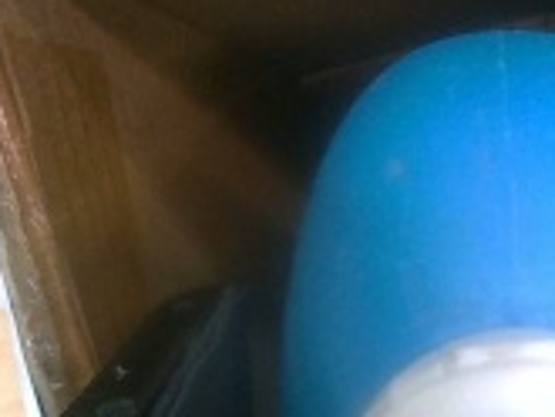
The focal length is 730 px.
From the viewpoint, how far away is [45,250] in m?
0.092

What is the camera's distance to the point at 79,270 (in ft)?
0.302

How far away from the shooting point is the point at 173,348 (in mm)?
81

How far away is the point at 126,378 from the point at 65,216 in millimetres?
29

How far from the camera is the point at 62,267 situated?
9.3cm

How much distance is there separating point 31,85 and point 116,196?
0.065 ft

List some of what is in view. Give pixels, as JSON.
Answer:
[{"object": "blue bottle", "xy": [519, 233]}]

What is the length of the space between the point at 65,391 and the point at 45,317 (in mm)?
12

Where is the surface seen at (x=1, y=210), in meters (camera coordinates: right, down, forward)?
(-0.031, 0.001, 0.090)

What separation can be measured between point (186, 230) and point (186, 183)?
0.055 ft

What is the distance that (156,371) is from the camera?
0.077 m

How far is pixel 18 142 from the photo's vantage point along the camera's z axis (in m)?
0.092

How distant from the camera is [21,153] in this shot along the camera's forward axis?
0.092 meters

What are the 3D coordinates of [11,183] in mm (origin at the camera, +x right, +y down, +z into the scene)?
(-30, -3, 90)

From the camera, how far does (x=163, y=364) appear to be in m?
0.078
